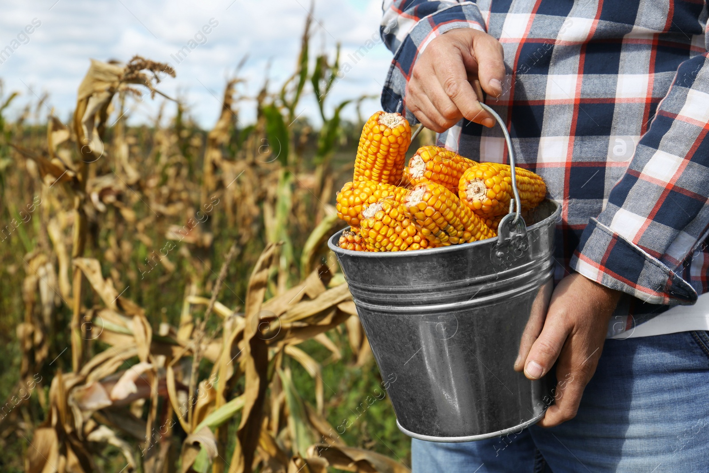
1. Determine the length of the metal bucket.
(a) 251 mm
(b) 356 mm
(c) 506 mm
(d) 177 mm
(b) 356 mm
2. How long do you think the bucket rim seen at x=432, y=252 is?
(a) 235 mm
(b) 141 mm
(a) 235 mm
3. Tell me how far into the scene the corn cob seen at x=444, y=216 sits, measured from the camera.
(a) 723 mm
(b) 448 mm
(a) 723 mm
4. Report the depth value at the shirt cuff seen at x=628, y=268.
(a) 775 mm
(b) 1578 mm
(a) 775 mm
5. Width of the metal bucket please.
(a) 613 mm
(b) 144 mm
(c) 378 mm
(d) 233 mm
(d) 233 mm
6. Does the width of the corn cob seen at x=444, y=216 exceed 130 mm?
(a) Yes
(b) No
(b) No
